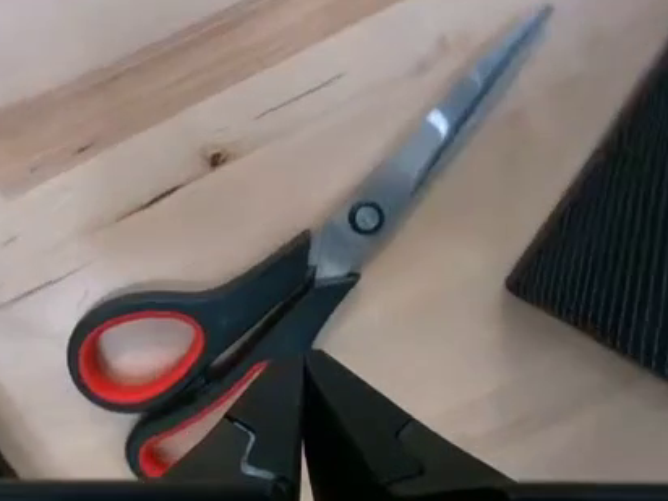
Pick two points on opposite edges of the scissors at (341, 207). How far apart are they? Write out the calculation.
True size ≈ 17.3 cm
Endpoints: (107, 408), (529, 48)
Size in the image = √((529 - 107)² + (408 - 48)²) = 555 px
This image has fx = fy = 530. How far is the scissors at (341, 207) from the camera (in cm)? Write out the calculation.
Distance from the camera = focal length × true size / size in the image = 530 × 17.3 / 555 = 16.5 cm
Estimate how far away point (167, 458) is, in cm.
18.7
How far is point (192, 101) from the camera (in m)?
0.154
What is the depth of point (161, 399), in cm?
17.4
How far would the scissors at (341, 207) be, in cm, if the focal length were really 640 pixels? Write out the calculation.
Distance from the camera = focal length × true size / size in the image = 640 × 17.3 / 555 = 19.9 cm
